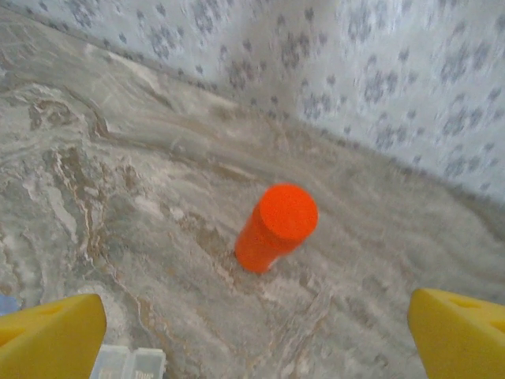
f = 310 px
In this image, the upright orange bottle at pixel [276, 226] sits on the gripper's right.
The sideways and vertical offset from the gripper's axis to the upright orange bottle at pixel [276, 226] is 1.7 centimeters right and 5.7 centimeters down.
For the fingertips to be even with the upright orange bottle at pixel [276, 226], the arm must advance 13.8 centimeters.
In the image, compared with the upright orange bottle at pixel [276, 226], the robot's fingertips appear lower.
